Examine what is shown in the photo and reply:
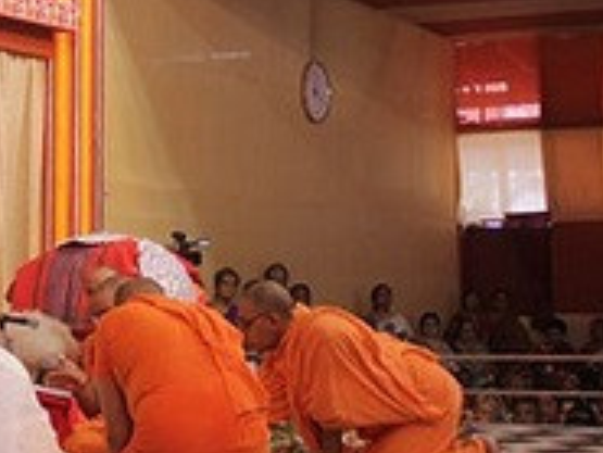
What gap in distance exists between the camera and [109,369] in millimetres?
5519

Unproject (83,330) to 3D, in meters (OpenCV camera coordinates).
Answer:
(-1.19, 0.57, 8.70)

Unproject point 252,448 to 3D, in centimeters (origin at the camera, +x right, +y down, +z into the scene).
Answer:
(-17, 75, 549)

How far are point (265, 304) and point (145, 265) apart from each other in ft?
8.21

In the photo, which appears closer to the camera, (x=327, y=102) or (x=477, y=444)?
(x=477, y=444)

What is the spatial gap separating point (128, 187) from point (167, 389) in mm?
5720

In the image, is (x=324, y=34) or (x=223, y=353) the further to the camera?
(x=324, y=34)

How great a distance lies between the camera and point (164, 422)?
17.7 ft

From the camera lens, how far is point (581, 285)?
14939mm

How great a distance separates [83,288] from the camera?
8911 millimetres

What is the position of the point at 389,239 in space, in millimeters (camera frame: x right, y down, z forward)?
(787, 112, 14561)

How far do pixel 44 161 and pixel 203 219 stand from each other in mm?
2072

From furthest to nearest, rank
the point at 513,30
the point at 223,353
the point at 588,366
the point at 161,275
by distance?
the point at 513,30 → the point at 588,366 → the point at 161,275 → the point at 223,353

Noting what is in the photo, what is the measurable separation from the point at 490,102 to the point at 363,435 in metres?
9.66

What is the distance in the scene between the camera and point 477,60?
630 inches

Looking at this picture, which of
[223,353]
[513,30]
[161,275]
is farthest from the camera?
[513,30]

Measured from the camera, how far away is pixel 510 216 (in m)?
16.0

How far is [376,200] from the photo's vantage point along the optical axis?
14.3m

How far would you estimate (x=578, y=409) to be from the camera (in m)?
11.9

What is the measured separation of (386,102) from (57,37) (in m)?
5.09

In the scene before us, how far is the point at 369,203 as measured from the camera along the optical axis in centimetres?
1416

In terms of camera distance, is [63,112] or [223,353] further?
[63,112]

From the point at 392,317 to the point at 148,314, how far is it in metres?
7.48
